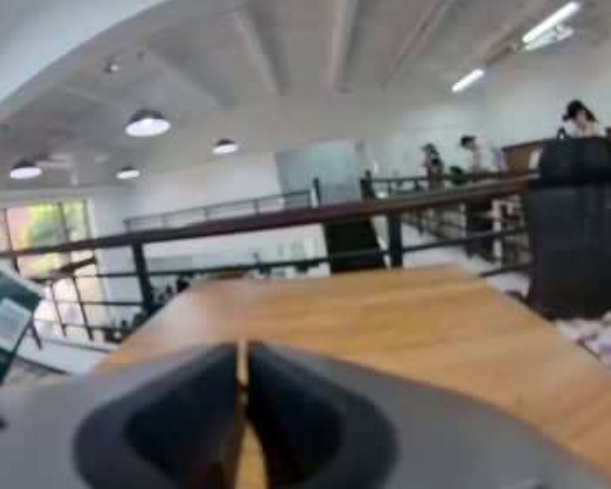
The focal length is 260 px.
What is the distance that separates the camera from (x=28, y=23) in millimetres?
836

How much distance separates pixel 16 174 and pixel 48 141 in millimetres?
1768

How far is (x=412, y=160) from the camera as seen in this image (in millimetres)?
6038

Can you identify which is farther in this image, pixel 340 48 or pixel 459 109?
pixel 459 109

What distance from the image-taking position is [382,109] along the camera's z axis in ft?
19.45

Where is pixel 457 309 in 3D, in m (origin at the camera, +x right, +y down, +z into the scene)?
(0.375, 0.160, 0.631)

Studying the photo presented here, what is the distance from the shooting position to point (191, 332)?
629mm

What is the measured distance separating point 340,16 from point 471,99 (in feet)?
13.73

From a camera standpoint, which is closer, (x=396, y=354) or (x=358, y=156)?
(x=396, y=354)

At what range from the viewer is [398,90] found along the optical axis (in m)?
5.82

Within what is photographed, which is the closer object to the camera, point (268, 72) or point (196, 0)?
point (196, 0)

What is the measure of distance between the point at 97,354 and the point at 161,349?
1.47 meters

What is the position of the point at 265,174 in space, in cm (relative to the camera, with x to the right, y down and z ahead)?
(-97.1, -175.4, 638.9)

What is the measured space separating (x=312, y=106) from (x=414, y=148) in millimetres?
2618

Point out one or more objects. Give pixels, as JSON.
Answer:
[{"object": "railing", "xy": [375, 221]}]

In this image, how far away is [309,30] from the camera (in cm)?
363.5

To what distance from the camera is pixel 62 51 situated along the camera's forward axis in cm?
90.4

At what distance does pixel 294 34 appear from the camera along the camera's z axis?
365.6cm
